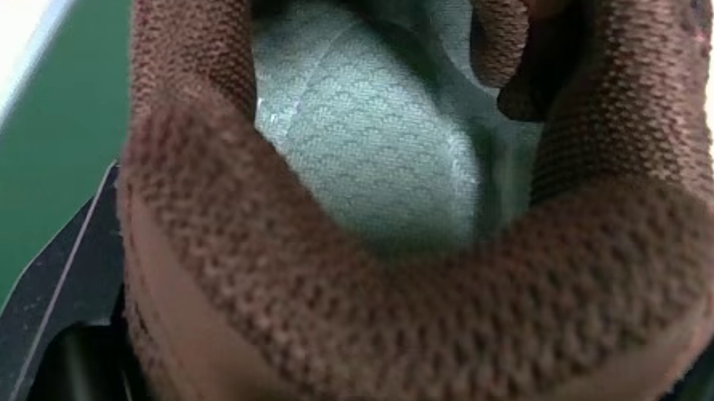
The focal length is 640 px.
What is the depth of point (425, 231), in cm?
9.3
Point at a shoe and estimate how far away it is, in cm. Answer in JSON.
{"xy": [360, 193], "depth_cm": 9.7}
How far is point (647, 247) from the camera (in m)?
0.053
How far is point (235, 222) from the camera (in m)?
0.054
